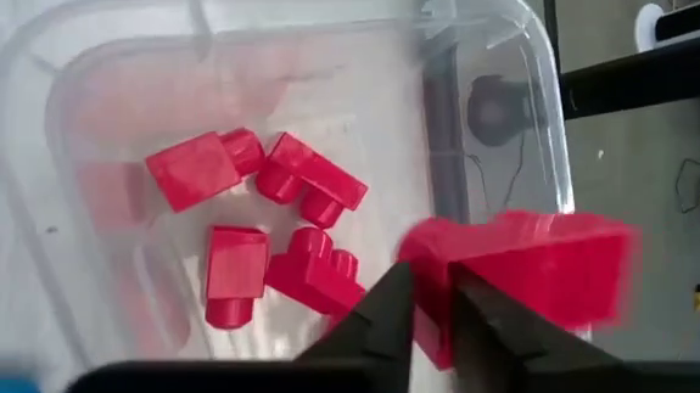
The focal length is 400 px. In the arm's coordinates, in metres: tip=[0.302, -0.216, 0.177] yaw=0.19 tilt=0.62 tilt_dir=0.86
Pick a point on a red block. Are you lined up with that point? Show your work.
Red block: at (524, 274)
Where the gripper would land if lowered vertically: (288, 253)
Gap right in the picture ≈ 0.019 m
Gap up in the picture ≈ 0.004 m
Picture right, in the arm's axes = (cos(yaw), sin(yaw)) = (cos(0.19), sin(0.19)) = (0.982, 0.189)
Picture up, in the arm's axes = (-sin(yaw), cos(yaw)) = (-0.189, 0.982)
Move = gap right * picture right + gap up * picture up = 0.019 * (0.982, 0.189) + 0.004 * (-0.189, 0.982) = (0.018, 0.008) m
Goal = tip + move = (0.302, -0.216) + (0.018, 0.008) = (0.320, -0.208) m
Distance to move = sqrt(0.018^2 + 0.008^2) = 0.01970 m
Lined up (within 0.02 m)? 0.01970 < 0.02, so yes
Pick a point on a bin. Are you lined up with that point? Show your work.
Bin: at (73, 99)
Where the gripper would land if lowered vertically: (288, 253)
Gap right in the picture ≈ -0.109 m
Gap up in the picture ≈ 0.085 m
Picture right, in the arm's axes = (cos(yaw), sin(yaw)) = (cos(0.19), sin(0.19)) = (0.982, 0.189)
Picture up, in the arm's axes = (-sin(yaw), cos(yaw)) = (-0.189, 0.982)
Move = gap right * picture right + gap up * picture up = -0.109 * (0.982, 0.189) + 0.085 * (-0.189, 0.982) = (-0.123, 0.063) m
Goal = tip + move = (0.302, -0.216) + (-0.123, 0.063) = (0.179, -0.153) m
Distance to move = sqrt((-0.123)^2 + 0.063^2) = 0.138 m
Lined up (within 0.02 m)? 0.138 >= 0.02, so no
